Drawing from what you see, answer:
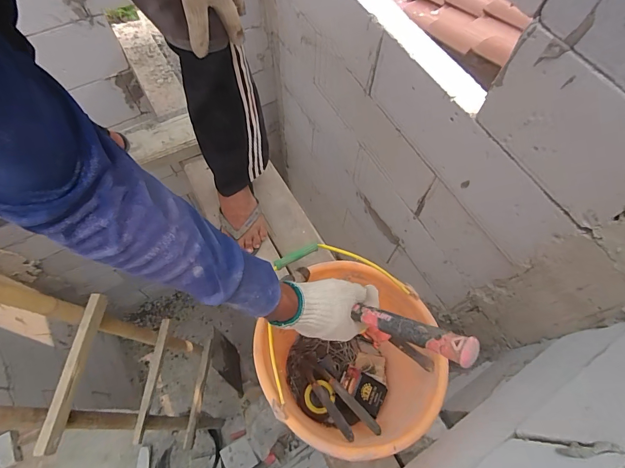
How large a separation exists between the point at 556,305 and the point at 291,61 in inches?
46.25

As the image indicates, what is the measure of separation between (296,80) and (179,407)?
206.6 cm

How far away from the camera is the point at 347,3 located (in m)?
0.89

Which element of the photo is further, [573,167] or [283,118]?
[283,118]

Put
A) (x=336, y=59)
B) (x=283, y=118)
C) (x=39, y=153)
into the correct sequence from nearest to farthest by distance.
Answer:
(x=39, y=153), (x=336, y=59), (x=283, y=118)

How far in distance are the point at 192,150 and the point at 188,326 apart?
1.80m

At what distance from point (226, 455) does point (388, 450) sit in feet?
6.69

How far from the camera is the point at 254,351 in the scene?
56.6 centimetres

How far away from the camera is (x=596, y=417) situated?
1.953 ft

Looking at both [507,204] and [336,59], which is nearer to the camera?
[507,204]

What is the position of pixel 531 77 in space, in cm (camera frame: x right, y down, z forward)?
(33.8, -24.2, 56.4)

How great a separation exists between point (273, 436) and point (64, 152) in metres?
1.89

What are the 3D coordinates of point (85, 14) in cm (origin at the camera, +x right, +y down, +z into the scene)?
(-66.9, -64.5, 106.2)

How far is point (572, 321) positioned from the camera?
0.69m

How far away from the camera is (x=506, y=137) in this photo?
65.1 cm

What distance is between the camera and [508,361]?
2.938 feet

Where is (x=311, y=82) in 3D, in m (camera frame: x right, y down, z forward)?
(-0.004, -0.545, 1.302)

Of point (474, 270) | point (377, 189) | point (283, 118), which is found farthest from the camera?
point (283, 118)

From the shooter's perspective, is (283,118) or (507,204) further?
(283,118)

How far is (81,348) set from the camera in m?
1.21

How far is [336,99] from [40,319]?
1693 millimetres

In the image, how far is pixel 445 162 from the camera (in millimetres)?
839

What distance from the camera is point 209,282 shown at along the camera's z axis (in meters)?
0.36
